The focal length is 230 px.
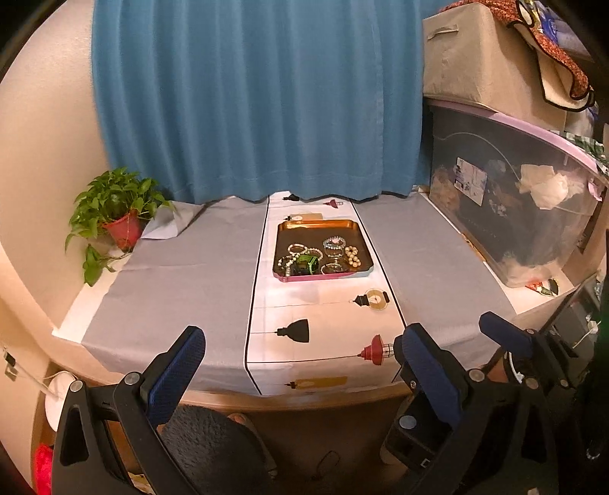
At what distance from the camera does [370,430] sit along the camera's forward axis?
65.5 centimetres

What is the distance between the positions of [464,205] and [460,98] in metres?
0.36

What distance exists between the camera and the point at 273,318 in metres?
0.48

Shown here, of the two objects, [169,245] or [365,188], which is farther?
[365,188]

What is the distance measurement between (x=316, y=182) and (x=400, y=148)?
0.35m

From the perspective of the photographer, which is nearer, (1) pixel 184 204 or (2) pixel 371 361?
(2) pixel 371 361

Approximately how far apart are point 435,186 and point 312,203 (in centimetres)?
52.0

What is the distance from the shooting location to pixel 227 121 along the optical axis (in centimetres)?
70.8

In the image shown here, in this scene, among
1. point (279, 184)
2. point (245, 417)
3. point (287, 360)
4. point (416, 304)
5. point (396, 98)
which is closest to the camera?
point (287, 360)

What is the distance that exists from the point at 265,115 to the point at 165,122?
0.37 m

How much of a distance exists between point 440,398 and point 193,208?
36.10 inches

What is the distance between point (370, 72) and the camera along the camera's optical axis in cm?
54.9

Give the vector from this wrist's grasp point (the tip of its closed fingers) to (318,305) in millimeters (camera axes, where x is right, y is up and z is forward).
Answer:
(34, -66, 368)

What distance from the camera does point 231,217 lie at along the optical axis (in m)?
0.83

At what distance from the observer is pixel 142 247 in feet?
2.35

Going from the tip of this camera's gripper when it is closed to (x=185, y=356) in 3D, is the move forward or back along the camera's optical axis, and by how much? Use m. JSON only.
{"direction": "back", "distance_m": 0.038}

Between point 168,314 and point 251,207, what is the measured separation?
53.0 centimetres

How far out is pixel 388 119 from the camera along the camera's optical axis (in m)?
0.69

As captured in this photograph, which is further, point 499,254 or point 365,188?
point 365,188

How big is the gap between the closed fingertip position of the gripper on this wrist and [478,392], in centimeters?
9.9

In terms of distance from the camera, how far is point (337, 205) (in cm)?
86.0

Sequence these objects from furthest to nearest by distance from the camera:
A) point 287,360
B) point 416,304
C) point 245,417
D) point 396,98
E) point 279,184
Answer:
point 279,184
point 245,417
point 396,98
point 416,304
point 287,360

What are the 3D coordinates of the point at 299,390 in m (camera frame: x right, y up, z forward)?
(-0.006, -0.296, 0.466)

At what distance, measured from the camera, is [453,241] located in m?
0.64

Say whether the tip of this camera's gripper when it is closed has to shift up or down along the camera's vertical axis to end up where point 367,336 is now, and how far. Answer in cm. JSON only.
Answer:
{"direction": "down", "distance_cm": 11.7}

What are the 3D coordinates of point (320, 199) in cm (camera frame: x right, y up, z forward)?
(7.0, 23.4, 90.4)

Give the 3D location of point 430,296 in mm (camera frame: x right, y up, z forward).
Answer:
(302, -90, 488)
